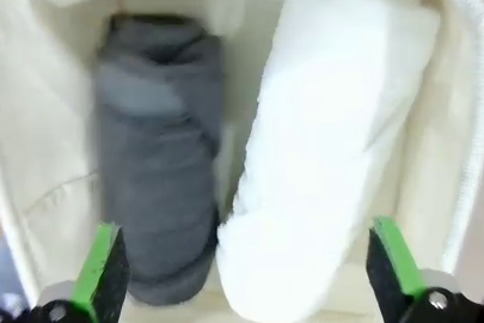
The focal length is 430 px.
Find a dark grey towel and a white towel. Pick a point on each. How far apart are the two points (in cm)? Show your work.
Dark grey towel: pixel (160, 65), depth ~ 22.9 cm
White towel: pixel (354, 41), depth ~ 18.5 cm
Gap in the image plane ~ 9.3 cm
Depth gap = 22.9 - 18.5 = 4.4 cm
Distance = sqrt(gap in the image plane**2 + depth gap**2) = sqrt(9.3**2 + 4.4**2) = 10.3 cm
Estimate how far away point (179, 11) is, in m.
0.28
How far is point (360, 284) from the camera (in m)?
0.31
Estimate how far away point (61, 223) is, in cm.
25.3
